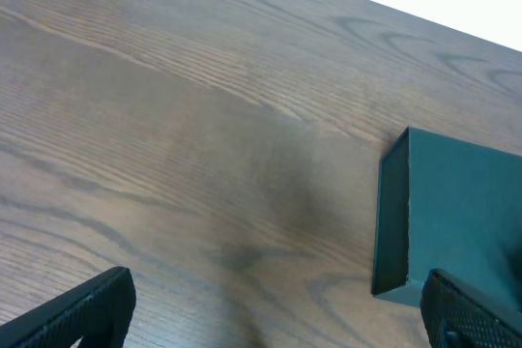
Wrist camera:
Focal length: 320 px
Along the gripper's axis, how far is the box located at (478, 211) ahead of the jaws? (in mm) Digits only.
207
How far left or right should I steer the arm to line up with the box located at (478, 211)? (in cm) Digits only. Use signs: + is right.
21
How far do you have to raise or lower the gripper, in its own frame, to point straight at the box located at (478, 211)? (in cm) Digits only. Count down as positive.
11
